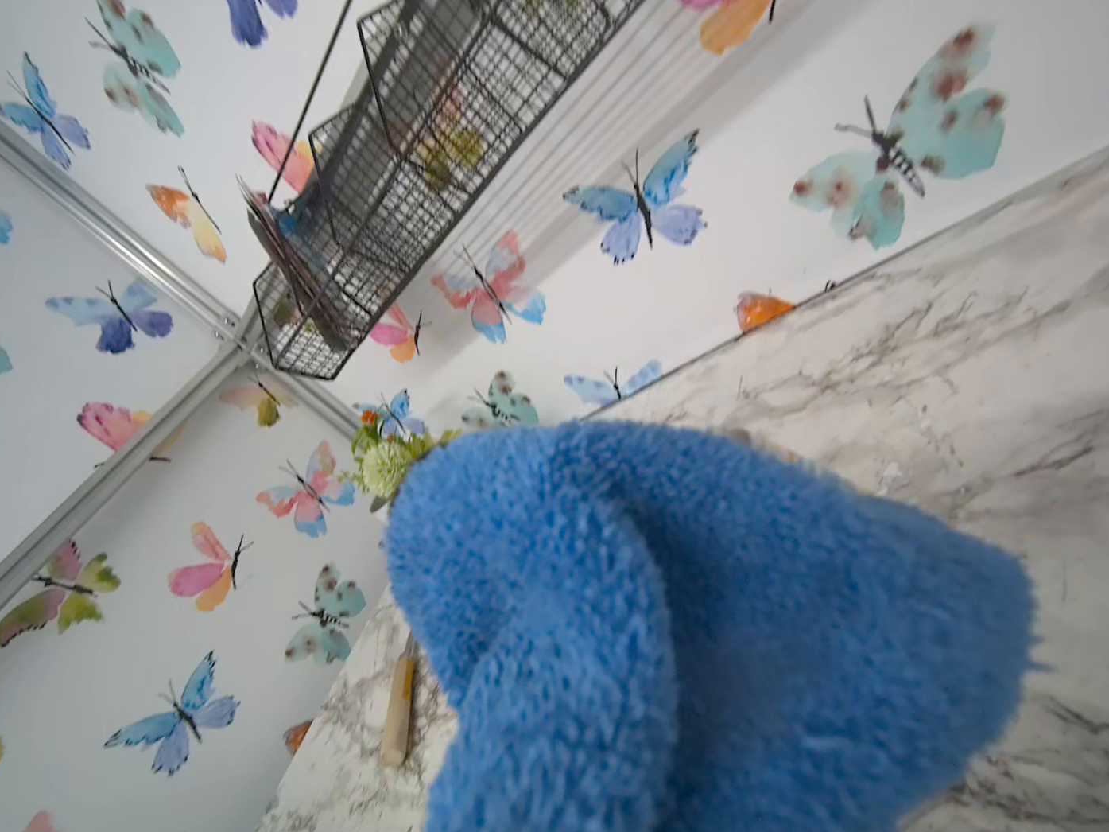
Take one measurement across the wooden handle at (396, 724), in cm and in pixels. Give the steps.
Actual size ≈ 11.5 cm
Edges: (392, 766), (403, 657)
Apparent size = sqrt((403 - 392)^2 + (766 - 657)^2) = 110 px
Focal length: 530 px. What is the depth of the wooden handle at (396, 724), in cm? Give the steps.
Distance = focal length * actual size / apparent size = 530 * 11.5 / 110 = 55.4 cm
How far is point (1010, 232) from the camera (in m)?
0.36
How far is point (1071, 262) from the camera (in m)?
0.32
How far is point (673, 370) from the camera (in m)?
0.64
